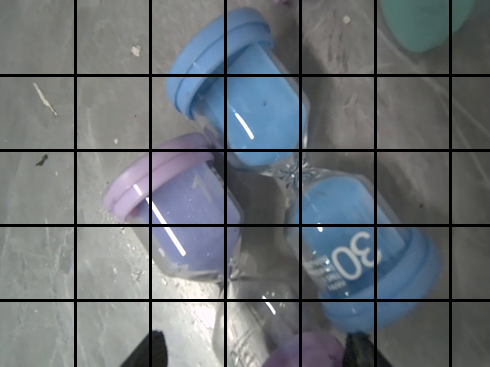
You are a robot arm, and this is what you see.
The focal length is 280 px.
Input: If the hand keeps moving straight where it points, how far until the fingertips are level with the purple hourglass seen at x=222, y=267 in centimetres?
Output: 2.0
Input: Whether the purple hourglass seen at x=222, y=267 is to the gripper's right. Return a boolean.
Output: false
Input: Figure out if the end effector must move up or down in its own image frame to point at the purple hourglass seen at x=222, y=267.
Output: up
